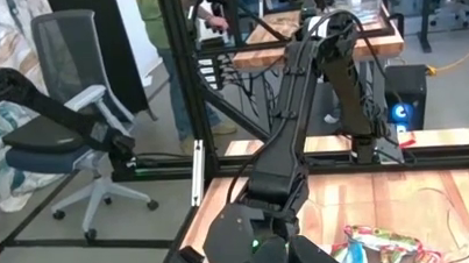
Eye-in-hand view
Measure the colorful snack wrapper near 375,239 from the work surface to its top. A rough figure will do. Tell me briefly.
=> It stands 4 centimeters high.
